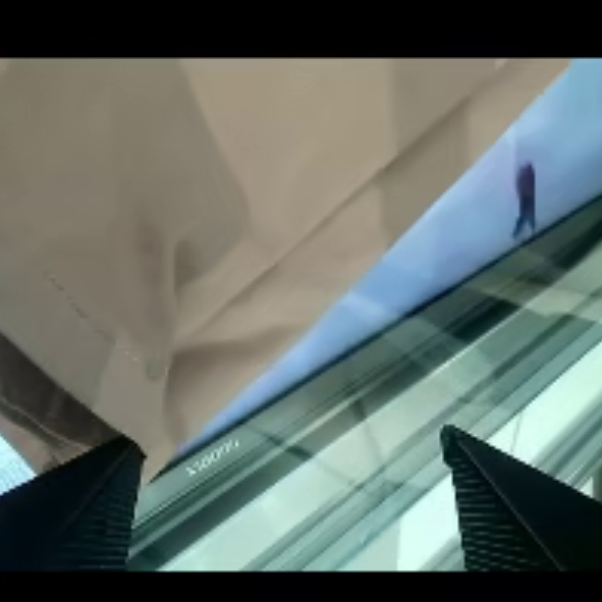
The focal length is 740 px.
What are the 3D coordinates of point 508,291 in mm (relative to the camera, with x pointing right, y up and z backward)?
(93, 4, -334)

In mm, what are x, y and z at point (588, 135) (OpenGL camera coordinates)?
(134, 77, -350)

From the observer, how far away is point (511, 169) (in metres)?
0.31

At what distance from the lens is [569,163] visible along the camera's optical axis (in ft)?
1.13

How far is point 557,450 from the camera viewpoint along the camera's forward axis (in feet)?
1.30

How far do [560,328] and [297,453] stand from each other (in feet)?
0.58

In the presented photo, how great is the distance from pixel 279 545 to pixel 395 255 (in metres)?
0.11

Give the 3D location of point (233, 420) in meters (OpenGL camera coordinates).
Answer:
(-0.022, -0.039, -0.236)

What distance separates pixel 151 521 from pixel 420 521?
0.486 ft

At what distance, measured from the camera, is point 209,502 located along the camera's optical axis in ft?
0.77

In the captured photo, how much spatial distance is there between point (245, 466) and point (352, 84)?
127mm

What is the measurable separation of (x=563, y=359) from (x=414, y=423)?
118 mm

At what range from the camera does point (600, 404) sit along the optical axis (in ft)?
1.37

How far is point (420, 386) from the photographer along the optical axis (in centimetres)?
30.3

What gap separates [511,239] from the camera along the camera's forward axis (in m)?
0.33

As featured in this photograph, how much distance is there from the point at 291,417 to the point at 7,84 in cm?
14.2

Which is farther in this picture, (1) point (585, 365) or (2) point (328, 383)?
(1) point (585, 365)

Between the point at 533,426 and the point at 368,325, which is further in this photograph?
the point at 533,426

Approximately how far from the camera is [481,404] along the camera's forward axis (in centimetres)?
33.8

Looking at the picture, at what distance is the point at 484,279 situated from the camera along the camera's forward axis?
1.042 feet
